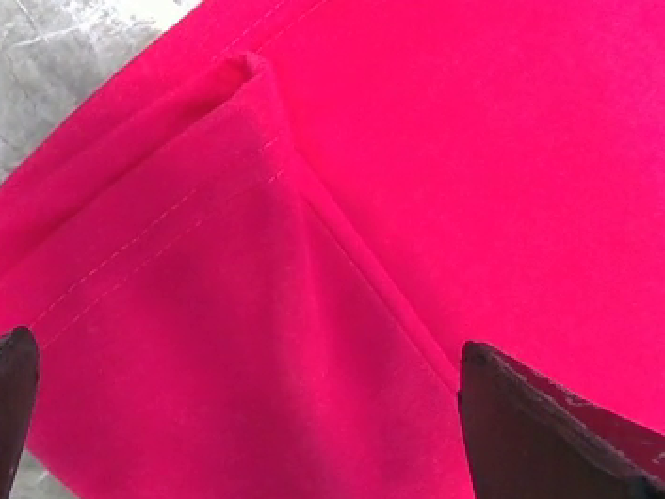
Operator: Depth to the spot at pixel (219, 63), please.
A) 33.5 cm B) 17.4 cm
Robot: B) 17.4 cm
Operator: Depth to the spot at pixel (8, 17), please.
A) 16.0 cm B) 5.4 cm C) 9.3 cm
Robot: A) 16.0 cm
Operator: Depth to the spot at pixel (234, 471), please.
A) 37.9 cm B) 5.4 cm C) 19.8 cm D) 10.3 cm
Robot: C) 19.8 cm
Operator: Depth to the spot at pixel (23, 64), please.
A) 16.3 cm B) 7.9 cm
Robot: A) 16.3 cm
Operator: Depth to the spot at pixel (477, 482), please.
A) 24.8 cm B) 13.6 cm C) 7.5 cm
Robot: B) 13.6 cm
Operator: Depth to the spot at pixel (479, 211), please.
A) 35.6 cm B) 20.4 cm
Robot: B) 20.4 cm
